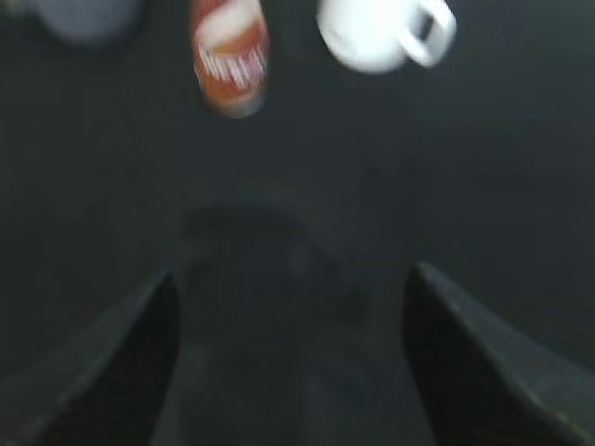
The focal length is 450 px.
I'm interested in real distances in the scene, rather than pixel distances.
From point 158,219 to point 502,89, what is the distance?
0.308 m

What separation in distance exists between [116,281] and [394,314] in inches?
7.62

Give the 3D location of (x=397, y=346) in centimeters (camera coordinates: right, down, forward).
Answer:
(6.6, 9.5, 31.0)

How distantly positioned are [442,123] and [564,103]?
0.371 feet

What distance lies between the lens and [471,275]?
33.3 cm

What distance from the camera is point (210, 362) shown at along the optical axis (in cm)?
30.0

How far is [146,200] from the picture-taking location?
0.340 m

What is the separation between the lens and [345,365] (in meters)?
0.303

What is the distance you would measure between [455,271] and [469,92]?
16.3cm

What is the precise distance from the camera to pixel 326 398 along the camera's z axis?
0.969 feet

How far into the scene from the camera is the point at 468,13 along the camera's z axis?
1.415 ft

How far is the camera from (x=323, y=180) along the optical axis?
1.166 ft

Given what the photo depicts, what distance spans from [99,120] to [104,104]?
1.5cm

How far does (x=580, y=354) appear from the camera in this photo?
31.6cm

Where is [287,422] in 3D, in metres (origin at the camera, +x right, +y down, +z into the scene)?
(-0.007, 0.136, 0.289)

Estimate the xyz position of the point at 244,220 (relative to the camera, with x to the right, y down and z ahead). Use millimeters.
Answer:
(-41, 11, 338)

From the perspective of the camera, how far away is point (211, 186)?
34.7 cm

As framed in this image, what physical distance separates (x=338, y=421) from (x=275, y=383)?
0.046 meters
